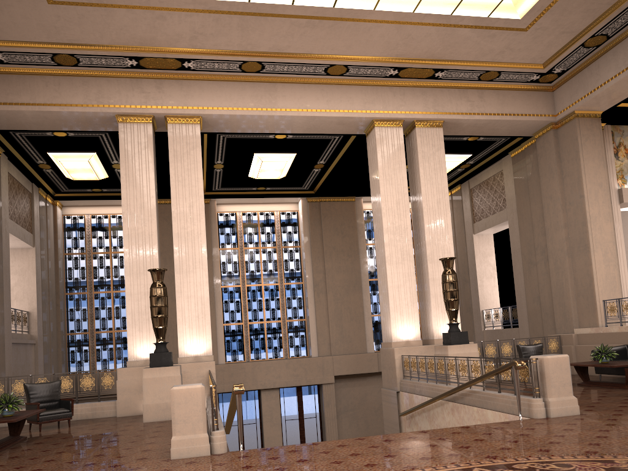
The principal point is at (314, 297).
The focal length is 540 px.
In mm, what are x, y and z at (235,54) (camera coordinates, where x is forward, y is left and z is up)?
(11200, 1634, 5042)

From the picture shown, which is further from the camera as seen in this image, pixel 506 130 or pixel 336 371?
pixel 336 371

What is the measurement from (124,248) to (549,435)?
8896mm

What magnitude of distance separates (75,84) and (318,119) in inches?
207

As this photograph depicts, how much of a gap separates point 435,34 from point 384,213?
3868mm

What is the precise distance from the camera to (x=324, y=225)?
63.4 feet

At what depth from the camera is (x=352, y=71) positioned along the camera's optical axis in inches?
480

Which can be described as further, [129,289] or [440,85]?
[440,85]

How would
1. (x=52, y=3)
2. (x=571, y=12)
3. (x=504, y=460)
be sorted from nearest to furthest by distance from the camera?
(x=504, y=460), (x=52, y=3), (x=571, y=12)

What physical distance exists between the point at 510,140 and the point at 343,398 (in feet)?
32.7

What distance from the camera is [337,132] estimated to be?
44.1ft

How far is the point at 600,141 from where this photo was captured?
13.2 meters

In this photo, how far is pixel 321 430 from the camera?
18.8 metres

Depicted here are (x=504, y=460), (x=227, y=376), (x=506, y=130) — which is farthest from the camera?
(x=227, y=376)

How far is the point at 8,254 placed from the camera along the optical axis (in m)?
13.2

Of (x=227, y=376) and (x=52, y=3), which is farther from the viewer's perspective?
(x=227, y=376)

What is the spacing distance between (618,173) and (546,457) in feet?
38.7

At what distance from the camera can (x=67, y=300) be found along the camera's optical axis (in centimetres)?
1794

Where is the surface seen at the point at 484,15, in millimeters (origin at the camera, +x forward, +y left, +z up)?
(10531, -3329, 5494)

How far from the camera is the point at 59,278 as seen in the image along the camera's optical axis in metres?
17.3

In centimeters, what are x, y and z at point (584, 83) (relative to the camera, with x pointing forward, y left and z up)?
(1262, -631, 501)

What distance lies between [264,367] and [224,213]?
5.68 meters

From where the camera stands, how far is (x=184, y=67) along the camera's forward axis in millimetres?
11511
